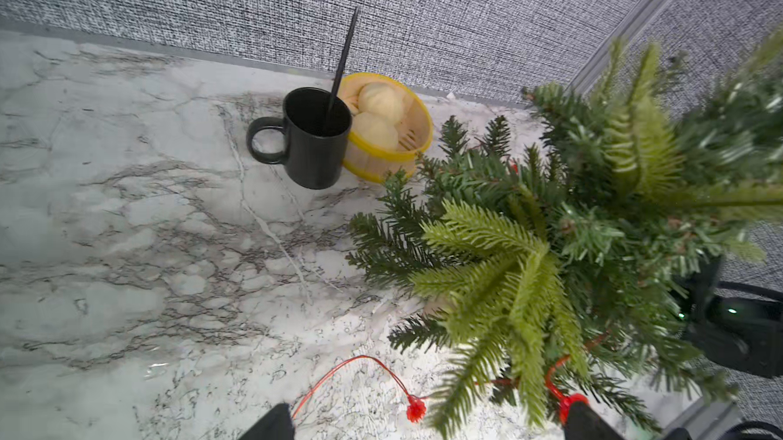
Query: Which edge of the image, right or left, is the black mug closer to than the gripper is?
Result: left
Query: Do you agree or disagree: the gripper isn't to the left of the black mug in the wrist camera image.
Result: agree
